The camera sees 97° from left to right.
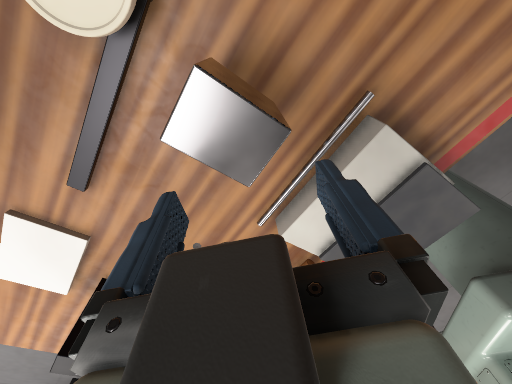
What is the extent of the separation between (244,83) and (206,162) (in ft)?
0.312

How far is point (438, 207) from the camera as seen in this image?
33.6 centimetres

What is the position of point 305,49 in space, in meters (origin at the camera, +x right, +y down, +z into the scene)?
(0.059, -0.170, 0.270)

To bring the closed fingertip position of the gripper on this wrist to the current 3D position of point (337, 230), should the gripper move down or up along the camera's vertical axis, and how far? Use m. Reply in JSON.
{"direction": "down", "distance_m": 0.021}

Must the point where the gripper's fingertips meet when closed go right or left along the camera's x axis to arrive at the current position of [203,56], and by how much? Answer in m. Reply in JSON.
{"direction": "left", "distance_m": 0.056}

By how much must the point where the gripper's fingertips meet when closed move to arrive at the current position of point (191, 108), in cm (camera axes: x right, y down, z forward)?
(-3.9, -5.8, -0.3)

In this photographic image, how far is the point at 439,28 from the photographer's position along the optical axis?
0.267 meters

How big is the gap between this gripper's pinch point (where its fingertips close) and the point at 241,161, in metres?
0.033

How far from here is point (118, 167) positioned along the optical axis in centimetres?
33.5

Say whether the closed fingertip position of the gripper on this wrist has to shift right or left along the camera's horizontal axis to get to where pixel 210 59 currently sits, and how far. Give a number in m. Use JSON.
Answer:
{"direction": "left", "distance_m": 0.036}

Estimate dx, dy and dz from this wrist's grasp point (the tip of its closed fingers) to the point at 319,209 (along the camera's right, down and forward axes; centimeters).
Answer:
(10.1, 2.6, 18.2)

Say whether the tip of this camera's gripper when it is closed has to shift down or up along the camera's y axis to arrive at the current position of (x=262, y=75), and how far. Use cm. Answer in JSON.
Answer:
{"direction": "up", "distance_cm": 14.6}

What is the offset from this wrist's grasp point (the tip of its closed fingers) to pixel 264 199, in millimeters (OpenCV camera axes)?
(20, 12, 226)

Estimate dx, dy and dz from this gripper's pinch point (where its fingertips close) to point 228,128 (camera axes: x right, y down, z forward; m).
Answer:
(-0.015, -0.047, 0.006)

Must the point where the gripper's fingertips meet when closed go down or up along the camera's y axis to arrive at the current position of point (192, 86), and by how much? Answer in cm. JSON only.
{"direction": "up", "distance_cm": 7.0}

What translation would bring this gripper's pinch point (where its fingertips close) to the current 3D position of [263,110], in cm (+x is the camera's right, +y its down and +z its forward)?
(1.1, -5.8, 0.2)

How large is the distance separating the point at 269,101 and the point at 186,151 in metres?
0.105

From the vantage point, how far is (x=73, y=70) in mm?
266

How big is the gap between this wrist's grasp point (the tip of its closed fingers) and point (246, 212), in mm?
242

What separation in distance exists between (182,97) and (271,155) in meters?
0.075
